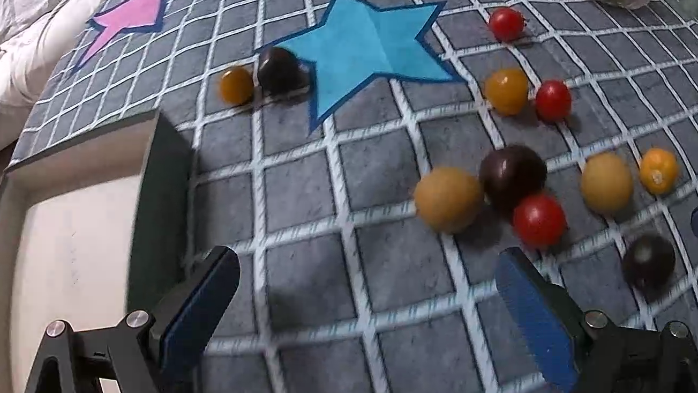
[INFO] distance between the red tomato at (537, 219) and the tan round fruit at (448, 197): 0.036m
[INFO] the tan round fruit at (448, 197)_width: 0.025m
